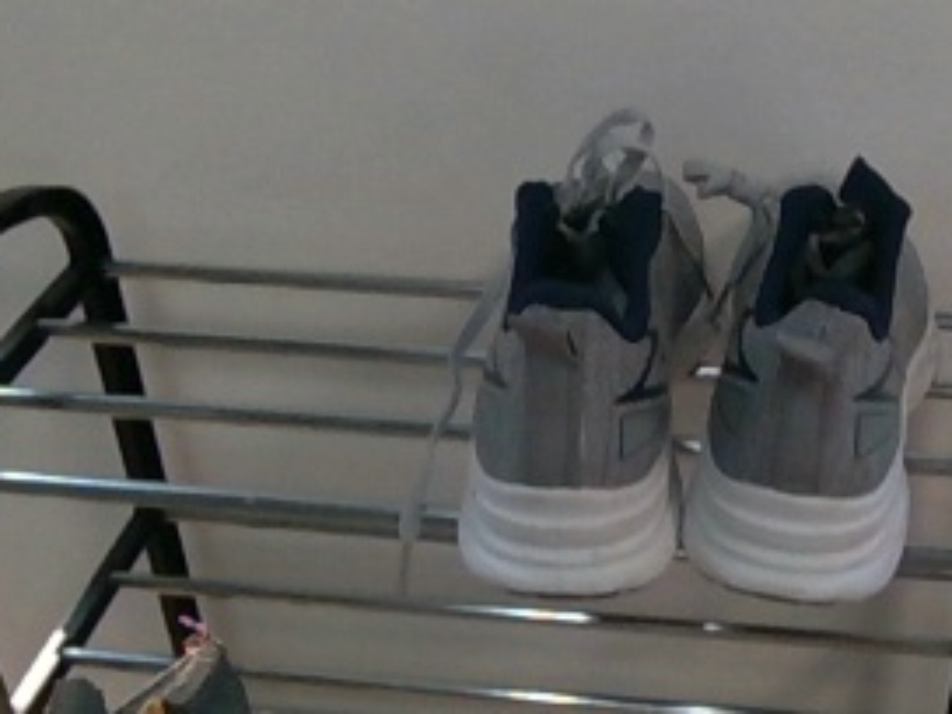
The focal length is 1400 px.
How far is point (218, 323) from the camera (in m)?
0.728
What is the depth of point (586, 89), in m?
0.634
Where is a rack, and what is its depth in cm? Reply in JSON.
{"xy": [908, 712], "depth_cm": 87.7}
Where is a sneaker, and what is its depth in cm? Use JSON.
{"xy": [799, 505], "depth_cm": 49.2}
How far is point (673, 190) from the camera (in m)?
0.597
